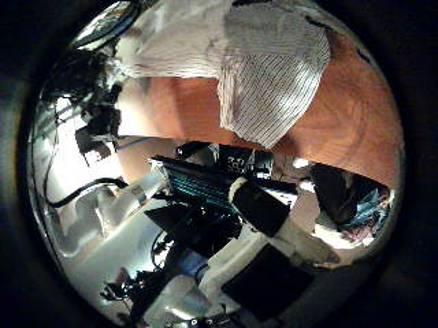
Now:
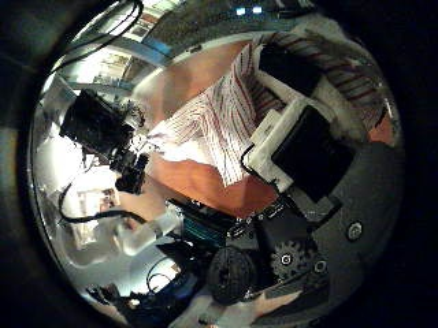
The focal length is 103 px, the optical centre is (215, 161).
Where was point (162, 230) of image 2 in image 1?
[144, 192]
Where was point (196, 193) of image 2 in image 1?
[162, 127]
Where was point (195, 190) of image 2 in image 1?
[160, 124]
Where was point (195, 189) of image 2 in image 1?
[160, 122]
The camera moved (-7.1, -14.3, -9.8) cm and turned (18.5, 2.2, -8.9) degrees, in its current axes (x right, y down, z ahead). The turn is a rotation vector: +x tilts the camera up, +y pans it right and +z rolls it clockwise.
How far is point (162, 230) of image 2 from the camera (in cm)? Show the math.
Match in image 1: (144, 192)
Lens distortion: too large to triangulate
Depth ≈ 39.2 cm
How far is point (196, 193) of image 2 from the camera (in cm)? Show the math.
Match in image 1: (162, 127)
Lens distortion: too large to triangulate
Depth ≈ 36.0 cm
